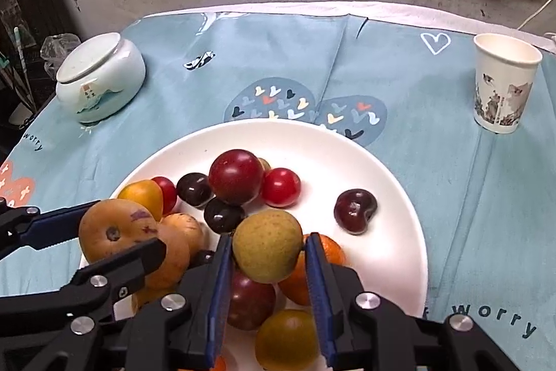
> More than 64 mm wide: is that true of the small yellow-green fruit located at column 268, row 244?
nope
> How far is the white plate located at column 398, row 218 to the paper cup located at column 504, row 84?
161 mm
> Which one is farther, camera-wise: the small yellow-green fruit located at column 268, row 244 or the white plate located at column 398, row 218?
the white plate
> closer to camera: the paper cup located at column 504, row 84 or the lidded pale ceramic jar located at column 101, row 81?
the paper cup
